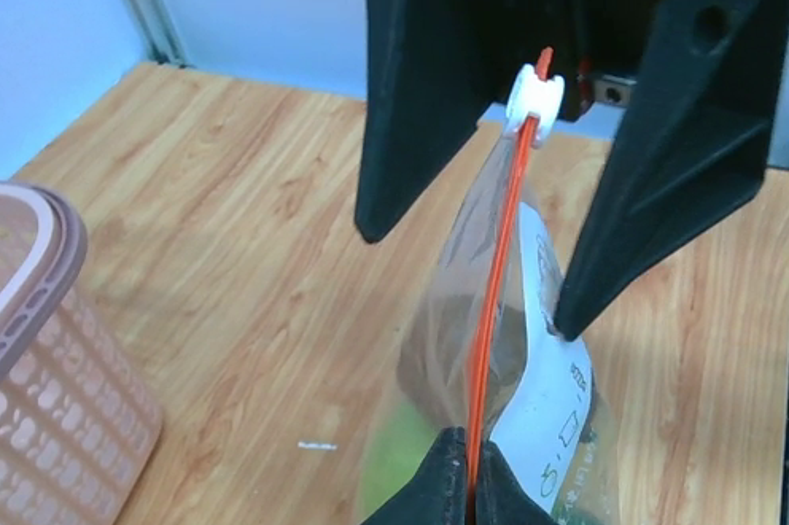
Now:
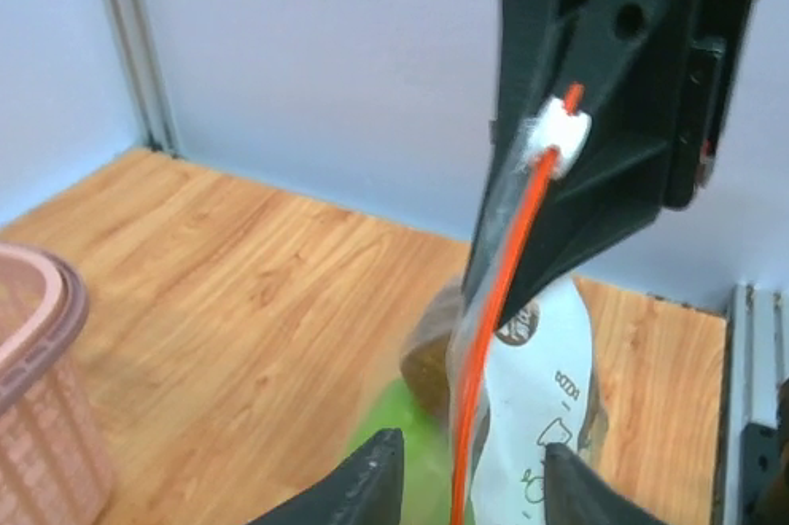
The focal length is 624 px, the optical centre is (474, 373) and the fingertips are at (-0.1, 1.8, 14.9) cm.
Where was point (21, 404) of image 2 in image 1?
[38, 351]
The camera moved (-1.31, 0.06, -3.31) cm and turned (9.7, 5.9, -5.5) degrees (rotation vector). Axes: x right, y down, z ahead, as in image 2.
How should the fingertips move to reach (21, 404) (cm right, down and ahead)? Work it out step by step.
In image 1: (38, 351)
Lens distortion: small
Corrected for the turn = (38, 351) rotated by (-9.7, -5.9, 5.5) degrees = (-67, 411)
Parallax in x = -67 - 21 = -88 px
Pixels from centre = -67 - 474 = -541 px
Depth = (focal length * move right - pixels from centre * move ahead) / parallax = (624 * (-1.31) - (-541) * (-3.31)) / (-88) = (-817.44 - 1790.71) / (-88) = -2608.15 / (-88) = 29.6 cm
Right of the camera ≈ -21.8 cm
Down from the camera ≈ 1.5 cm
Offset = (right, down, depth) - fingertips = (-21.8, 1.5, 29.6) - (-0.1, 1.8, 14.9) = (-21.7, -0.3, 14.7) cm
Would the fingertips close on that exact spot? no
